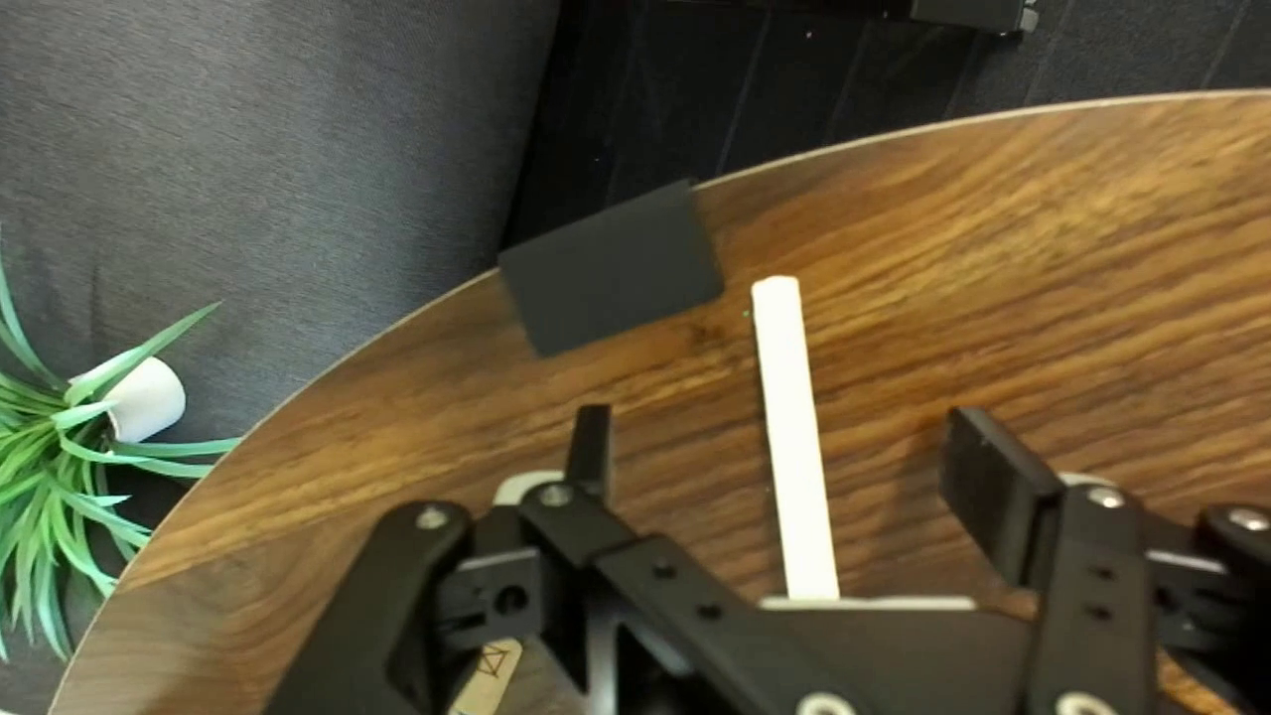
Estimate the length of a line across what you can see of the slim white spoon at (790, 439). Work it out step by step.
Real span ~ 1.2 cm
Edges: (768, 442), (818, 436)
Span in the image = sqrt((818 - 768)**2 + (442 - 436)**2) = 50 px
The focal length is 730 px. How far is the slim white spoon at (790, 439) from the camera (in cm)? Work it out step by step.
Depth = focal length * real span / span in the image = 730 * 1.2 / 50 = 17.5 cm
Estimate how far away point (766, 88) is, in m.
1.112
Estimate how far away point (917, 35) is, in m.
1.059
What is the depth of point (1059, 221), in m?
0.158
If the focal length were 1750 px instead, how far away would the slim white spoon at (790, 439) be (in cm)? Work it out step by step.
Depth = focal length * real span / span in the image = 1750 * 1.2 / 50 = 42.0 cm
